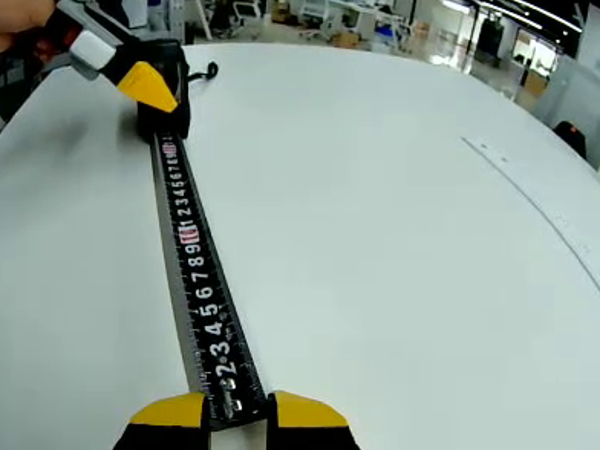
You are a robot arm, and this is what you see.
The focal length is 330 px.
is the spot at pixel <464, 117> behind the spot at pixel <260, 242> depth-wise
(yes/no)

Yes

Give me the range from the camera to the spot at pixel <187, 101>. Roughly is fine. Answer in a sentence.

From where the picture was taken, the spot at pixel <187, 101> is about 260 mm away.

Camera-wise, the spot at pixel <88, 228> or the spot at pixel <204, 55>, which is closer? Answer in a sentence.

Of the two, the spot at pixel <88, 228> and the spot at pixel <204, 55>, the one nearest the camera is the spot at pixel <88, 228>.

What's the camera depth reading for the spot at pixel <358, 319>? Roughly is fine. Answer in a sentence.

From the look of it, the spot at pixel <358, 319> is 164 mm from the camera.

